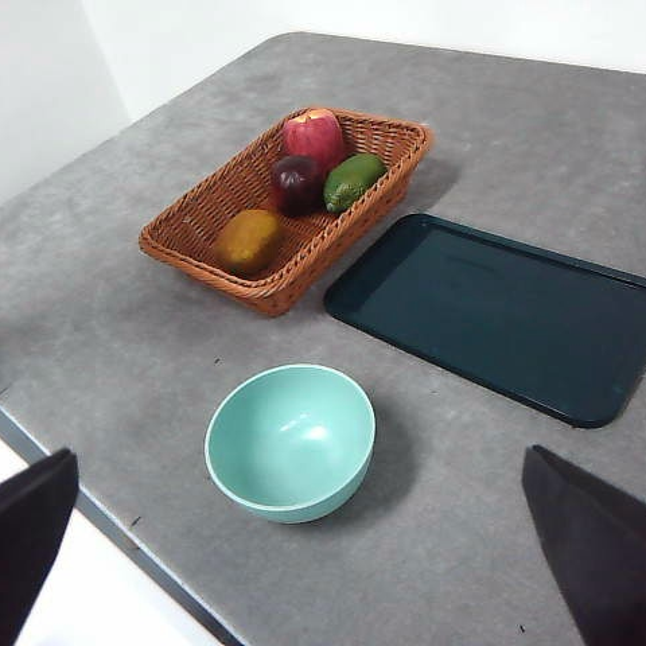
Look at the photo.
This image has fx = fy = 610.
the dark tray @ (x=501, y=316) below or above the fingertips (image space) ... above
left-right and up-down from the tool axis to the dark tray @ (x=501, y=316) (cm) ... 17.2 to the right, 11.3 down
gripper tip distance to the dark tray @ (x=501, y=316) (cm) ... 43.3
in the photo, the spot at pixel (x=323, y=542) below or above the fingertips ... below
